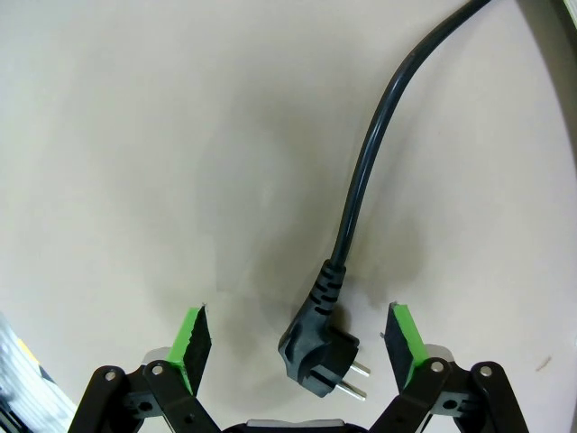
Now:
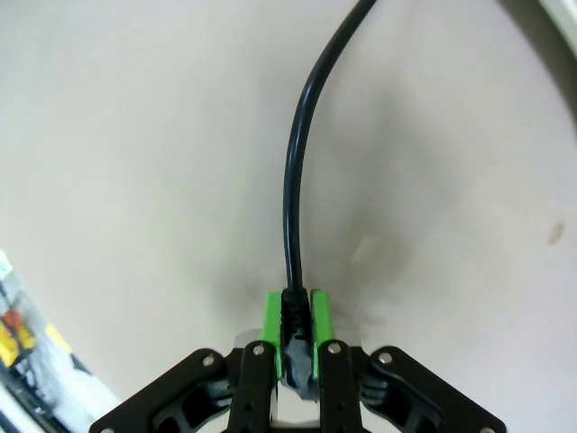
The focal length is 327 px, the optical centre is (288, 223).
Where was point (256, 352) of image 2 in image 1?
on the gripper
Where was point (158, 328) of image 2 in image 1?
hidden
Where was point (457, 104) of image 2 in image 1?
[518, 279]
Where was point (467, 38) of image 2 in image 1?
[547, 224]
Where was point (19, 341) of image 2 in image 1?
out of view
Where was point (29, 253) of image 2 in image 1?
[36, 317]
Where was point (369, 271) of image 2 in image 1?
hidden
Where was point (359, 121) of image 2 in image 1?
[444, 287]
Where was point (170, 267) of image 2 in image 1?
[226, 374]
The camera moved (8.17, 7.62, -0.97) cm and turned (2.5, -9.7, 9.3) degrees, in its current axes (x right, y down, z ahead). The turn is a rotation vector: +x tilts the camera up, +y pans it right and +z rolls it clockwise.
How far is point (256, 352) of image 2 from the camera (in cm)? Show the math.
In image 1: it moves with the camera, so can't triangulate
Depth ≈ 10.3 cm
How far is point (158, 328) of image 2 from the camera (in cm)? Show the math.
In image 1: hidden, so can't triangulate
Depth ≈ 20.7 cm
